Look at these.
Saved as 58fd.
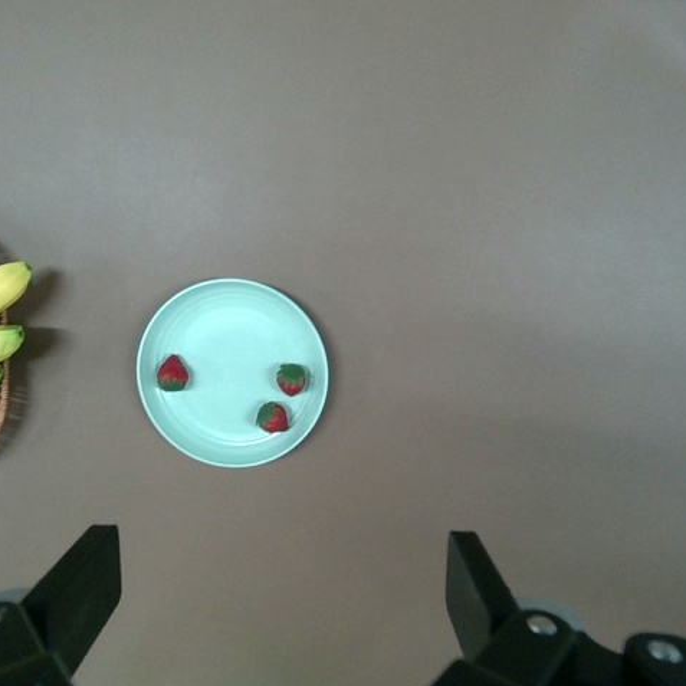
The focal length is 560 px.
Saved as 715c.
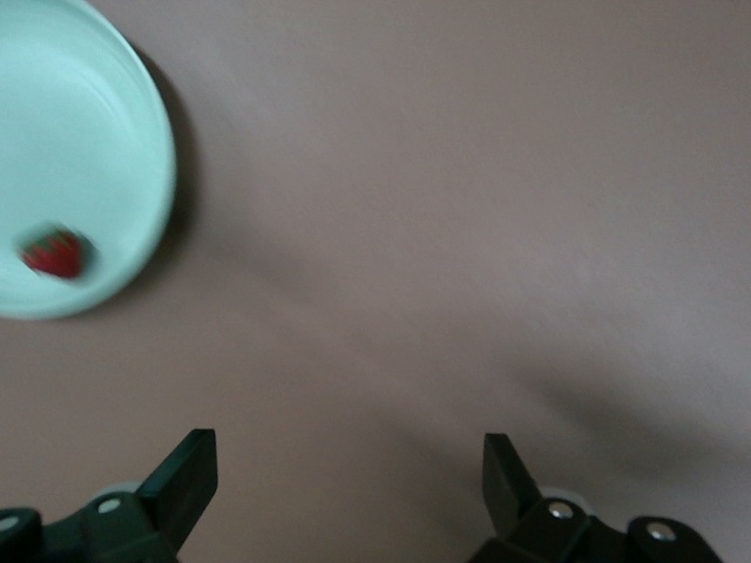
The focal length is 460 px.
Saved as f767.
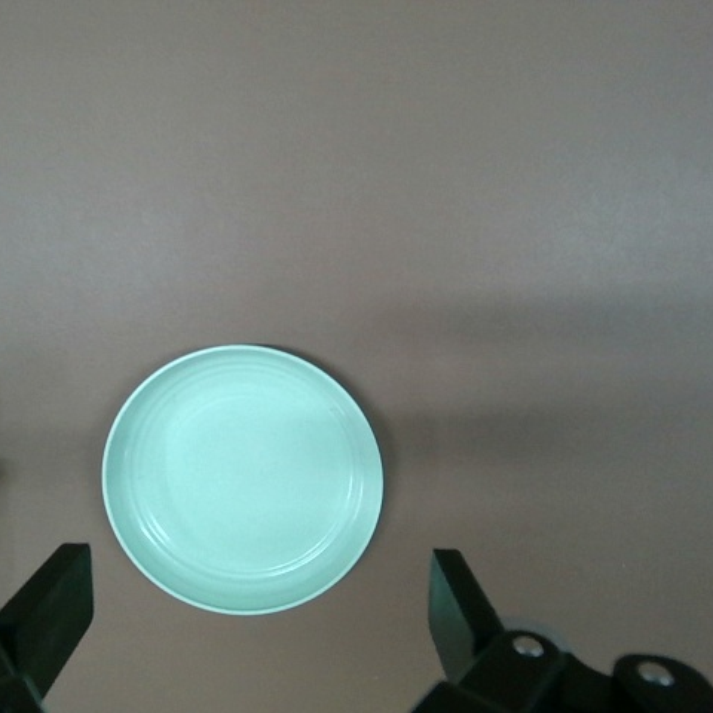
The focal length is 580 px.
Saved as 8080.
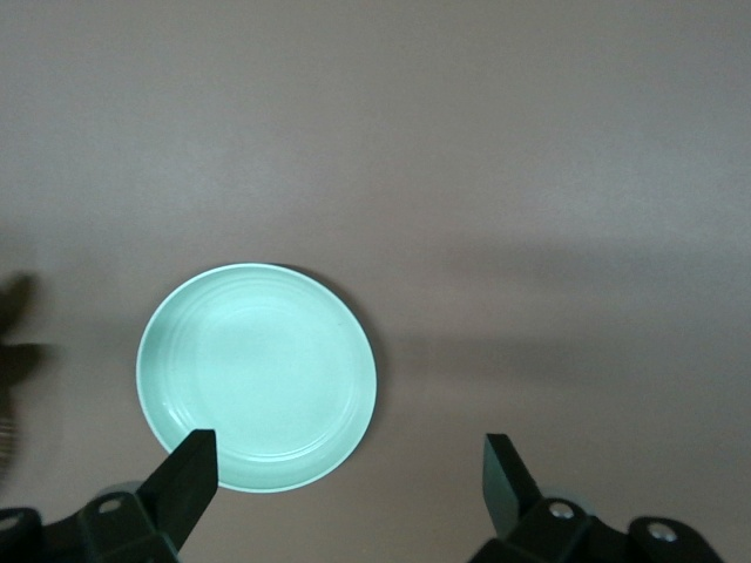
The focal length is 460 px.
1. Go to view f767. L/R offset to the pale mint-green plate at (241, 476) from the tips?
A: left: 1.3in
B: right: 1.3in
A: left: 1.3in
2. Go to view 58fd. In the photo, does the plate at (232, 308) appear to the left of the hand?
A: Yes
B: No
A: Yes
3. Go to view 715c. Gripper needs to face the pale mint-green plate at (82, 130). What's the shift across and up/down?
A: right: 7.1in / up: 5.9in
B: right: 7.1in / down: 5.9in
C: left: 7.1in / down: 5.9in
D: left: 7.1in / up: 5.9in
D: left: 7.1in / up: 5.9in
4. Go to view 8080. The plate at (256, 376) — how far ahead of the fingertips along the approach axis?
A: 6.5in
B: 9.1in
B: 9.1in
